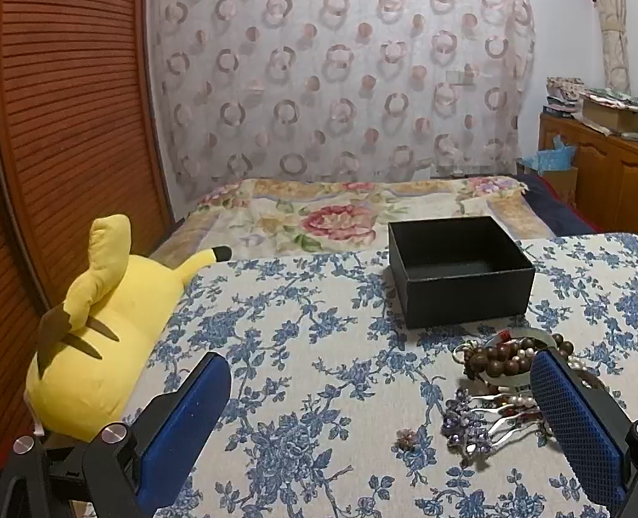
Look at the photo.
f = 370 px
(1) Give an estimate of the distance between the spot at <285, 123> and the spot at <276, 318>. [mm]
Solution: 1919 mm
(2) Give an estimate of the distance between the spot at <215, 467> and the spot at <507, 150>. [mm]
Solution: 2375 mm
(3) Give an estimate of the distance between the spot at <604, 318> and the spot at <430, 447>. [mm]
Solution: 242 mm
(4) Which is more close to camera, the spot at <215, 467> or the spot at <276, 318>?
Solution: the spot at <215, 467>
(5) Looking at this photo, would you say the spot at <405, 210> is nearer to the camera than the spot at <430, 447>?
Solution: no
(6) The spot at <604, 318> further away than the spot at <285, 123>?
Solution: no
